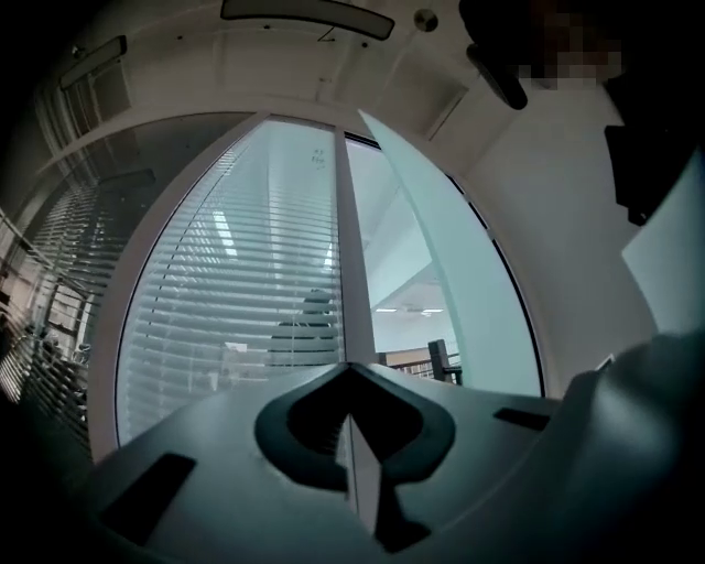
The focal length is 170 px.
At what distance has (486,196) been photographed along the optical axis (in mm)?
1033

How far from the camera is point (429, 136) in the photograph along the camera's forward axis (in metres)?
1.655

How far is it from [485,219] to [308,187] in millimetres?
1037

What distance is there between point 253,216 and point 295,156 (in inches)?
11.89

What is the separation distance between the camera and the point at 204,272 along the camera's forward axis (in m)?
0.222

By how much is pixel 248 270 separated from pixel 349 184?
1.193ft

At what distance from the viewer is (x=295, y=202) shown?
0.351 metres

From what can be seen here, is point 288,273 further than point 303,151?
No

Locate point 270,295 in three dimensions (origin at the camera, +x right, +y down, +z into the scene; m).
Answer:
(-0.127, 0.021, 0.247)

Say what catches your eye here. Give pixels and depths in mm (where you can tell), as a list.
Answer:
- vertical frame post (351, 256): 322 mm
- door (475, 308)

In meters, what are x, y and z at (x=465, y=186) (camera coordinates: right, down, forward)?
(0.837, -0.704, 0.978)

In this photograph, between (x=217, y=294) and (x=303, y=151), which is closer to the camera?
(x=217, y=294)

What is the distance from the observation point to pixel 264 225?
299mm

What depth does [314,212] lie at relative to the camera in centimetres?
35.4

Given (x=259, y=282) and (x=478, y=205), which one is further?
(x=478, y=205)

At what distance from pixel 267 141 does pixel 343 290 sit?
0.613m

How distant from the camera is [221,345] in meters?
0.192

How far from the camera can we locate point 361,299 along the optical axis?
0.284 meters
